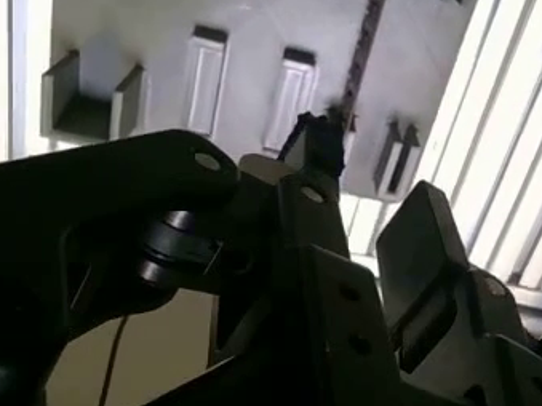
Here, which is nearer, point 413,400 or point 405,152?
point 413,400

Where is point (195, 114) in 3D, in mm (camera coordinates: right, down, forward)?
(-40, -48, 349)

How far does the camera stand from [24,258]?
0.077 m

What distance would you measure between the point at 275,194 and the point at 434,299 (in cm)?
3.7

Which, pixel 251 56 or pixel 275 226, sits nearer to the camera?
pixel 275 226

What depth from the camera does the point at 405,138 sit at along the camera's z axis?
0.346 meters

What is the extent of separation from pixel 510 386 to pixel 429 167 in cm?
29.4

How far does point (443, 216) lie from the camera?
134 millimetres

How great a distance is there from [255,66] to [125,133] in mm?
76

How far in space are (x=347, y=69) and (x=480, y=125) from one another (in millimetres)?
85

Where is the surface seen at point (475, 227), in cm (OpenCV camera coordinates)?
(12.9, 1.6, 38.6)

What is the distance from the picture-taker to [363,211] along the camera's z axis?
386 mm

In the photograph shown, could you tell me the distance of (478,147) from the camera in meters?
0.359

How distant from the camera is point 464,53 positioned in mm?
333

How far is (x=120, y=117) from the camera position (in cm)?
32.3

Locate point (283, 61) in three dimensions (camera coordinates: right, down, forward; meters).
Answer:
(0.007, -0.073, 0.327)

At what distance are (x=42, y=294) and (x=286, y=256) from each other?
0.035 meters

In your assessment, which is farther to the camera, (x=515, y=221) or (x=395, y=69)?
(x=515, y=221)

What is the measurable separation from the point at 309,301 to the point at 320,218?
0.091 feet

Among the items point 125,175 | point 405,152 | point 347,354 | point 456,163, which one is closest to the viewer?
point 347,354

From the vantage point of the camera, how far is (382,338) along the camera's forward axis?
0.081 m

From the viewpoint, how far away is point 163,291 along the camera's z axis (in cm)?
10.1

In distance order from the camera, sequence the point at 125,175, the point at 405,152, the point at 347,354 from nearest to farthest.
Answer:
1. the point at 347,354
2. the point at 125,175
3. the point at 405,152
